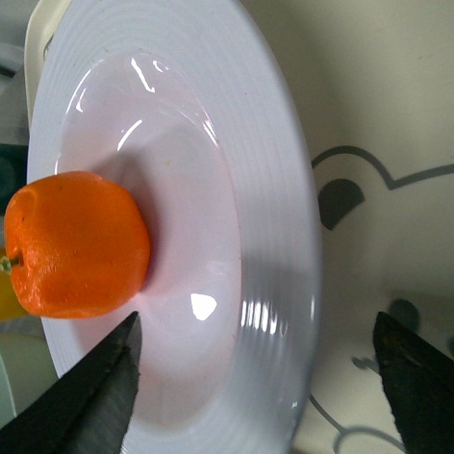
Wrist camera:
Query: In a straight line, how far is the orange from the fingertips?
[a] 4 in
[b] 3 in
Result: [a] 4 in
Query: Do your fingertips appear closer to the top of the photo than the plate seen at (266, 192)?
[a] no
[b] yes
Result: [a] no
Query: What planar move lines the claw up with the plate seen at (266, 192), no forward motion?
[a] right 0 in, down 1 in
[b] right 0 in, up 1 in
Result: [b] right 0 in, up 1 in
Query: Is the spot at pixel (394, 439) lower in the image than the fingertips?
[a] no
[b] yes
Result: [b] yes
